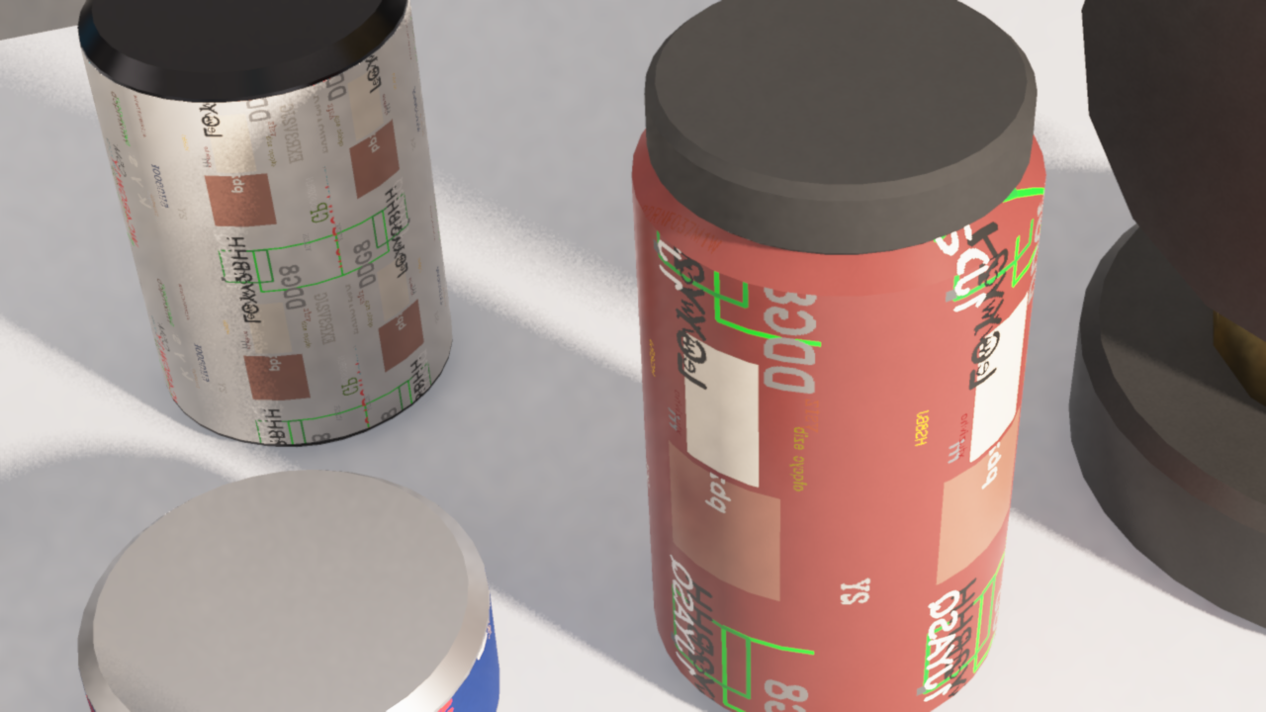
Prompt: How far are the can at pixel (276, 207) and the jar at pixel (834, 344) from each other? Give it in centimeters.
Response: 15.4cm.

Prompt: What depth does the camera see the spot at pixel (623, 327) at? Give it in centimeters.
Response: 54.8cm.

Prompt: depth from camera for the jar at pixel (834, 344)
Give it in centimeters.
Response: 36.8cm.

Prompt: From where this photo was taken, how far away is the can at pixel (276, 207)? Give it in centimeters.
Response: 46.7cm.

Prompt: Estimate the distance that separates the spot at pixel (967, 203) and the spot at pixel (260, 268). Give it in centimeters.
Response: 18.4cm.

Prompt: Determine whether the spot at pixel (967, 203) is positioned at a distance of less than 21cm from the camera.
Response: No.

